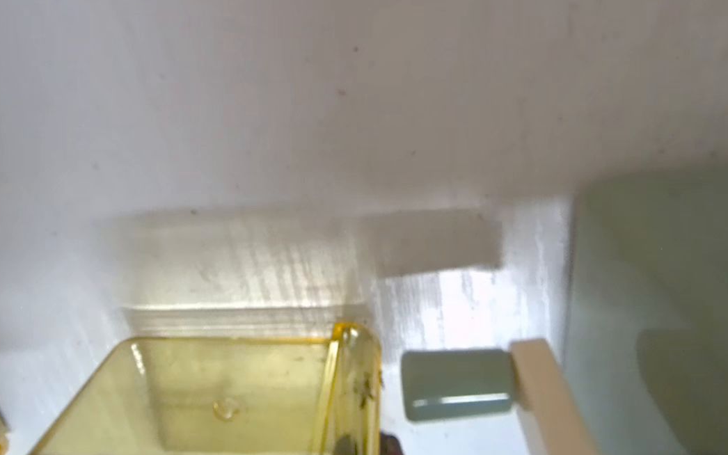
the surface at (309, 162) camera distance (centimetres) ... 9
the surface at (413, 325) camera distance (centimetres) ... 11
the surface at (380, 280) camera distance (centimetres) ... 10
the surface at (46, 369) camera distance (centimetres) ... 11
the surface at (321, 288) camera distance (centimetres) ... 10
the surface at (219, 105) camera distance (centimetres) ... 9
